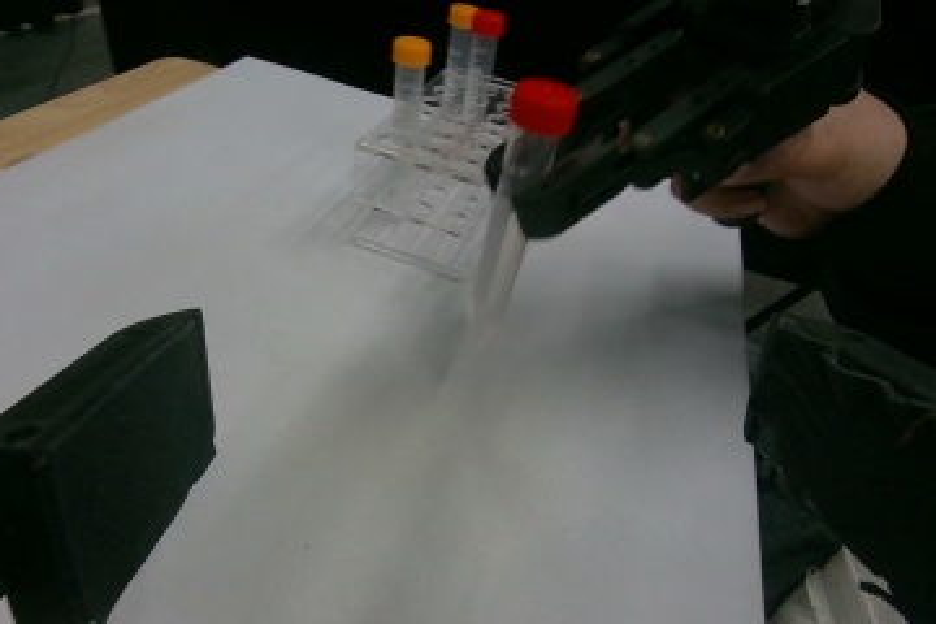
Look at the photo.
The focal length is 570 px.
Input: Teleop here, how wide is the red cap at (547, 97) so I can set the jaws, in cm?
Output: 2.0 cm
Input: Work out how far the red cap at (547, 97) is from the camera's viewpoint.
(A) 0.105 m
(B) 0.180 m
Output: B
